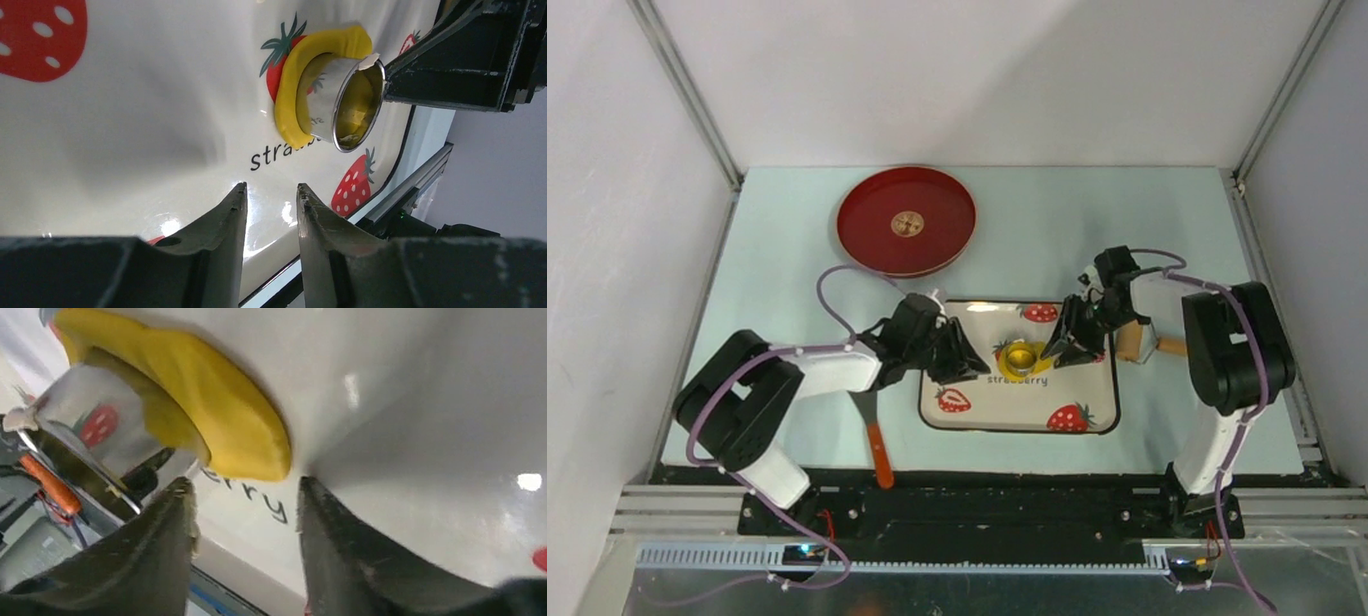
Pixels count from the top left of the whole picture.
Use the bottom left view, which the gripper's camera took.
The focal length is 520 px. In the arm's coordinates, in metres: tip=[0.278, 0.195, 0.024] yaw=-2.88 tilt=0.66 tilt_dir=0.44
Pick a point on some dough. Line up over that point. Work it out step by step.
Dough: at (210, 398)
Going straight down, the gripper lands at: (257, 471)
Gap right in the picture ≈ -0.015 m
Gap up in the picture ≈ 0.025 m
Picture right, in the arm's axes = (cos(yaw), sin(yaw)) = (cos(-2.88), sin(-2.88)) = (-0.966, -0.259)
Picture up, in the arm's axes = (-sin(yaw), cos(yaw)) = (0.259, -0.966)
Move = gap right × picture right + gap up × picture up = -0.015 × (-0.966, -0.259) + 0.025 × (0.259, -0.966) = (0.021, -0.020) m
Goal = tip + move = (0.278, 0.195) + (0.021, -0.020) = (0.299, 0.175) m
Length of the move = √(0.021² + (-0.020)²) = 0.029 m
Lined up before the move (within 0.02 m)? 0.029 ≥ 0.02, so no
